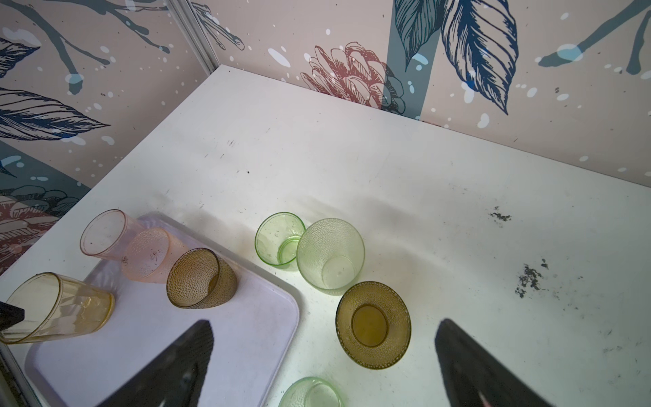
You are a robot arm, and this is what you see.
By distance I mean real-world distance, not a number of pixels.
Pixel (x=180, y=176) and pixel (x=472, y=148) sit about 597 millimeters from each other.
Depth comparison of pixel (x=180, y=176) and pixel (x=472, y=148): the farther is pixel (x=180, y=176).
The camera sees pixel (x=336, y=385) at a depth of 295 millimeters.
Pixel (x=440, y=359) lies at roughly 92 millimeters from the camera.
